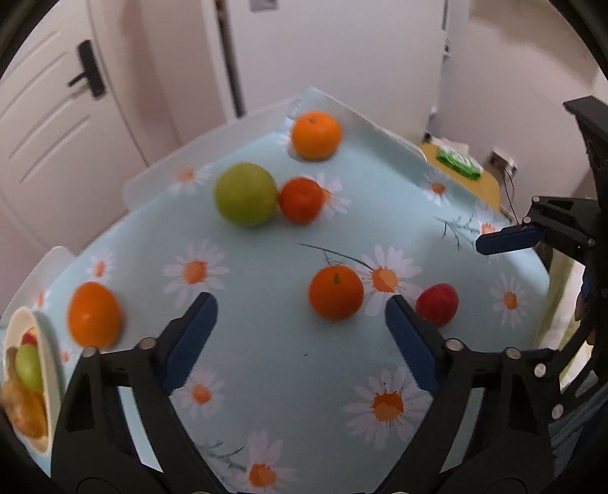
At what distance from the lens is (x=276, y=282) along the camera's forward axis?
173 mm

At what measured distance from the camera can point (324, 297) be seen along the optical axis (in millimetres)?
137

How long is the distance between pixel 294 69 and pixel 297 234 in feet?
0.995

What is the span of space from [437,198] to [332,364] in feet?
0.618

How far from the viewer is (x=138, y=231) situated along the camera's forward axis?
0.207 m

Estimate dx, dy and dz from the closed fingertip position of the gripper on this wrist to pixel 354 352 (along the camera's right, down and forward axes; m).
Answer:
(0.035, 0.045, 0.008)

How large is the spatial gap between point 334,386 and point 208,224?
175 millimetres

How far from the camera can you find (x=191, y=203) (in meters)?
0.226

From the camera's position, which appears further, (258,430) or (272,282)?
(272,282)

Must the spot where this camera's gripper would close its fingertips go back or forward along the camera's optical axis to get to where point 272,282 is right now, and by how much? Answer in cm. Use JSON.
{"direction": "forward", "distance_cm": 4.2}

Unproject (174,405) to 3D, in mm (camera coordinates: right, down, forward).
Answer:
(-92, 124, 114)

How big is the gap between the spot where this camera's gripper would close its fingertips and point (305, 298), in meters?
0.036

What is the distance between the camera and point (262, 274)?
17.7 cm

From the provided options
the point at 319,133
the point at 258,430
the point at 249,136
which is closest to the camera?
the point at 258,430

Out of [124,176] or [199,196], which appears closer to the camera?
[199,196]

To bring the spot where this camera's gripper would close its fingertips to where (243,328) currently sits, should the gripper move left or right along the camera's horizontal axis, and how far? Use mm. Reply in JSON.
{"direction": "left", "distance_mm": 42}

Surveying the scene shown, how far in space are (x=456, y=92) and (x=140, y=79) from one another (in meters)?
1.445

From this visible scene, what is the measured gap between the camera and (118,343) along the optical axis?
138mm

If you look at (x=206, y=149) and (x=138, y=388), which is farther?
(x=206, y=149)

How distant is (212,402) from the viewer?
0.119 metres

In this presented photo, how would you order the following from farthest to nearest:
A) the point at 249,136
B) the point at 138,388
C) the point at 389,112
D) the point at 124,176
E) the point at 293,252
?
the point at 124,176
the point at 389,112
the point at 249,136
the point at 293,252
the point at 138,388

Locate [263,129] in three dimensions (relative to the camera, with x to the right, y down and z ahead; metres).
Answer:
(-0.051, -0.135, 0.283)

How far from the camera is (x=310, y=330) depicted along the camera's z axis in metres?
0.150

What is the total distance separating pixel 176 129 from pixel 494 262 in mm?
1133

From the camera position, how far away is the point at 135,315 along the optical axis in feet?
0.509

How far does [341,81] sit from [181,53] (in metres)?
0.334

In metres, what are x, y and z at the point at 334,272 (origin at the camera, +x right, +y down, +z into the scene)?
(0.020, 0.025, 0.144)
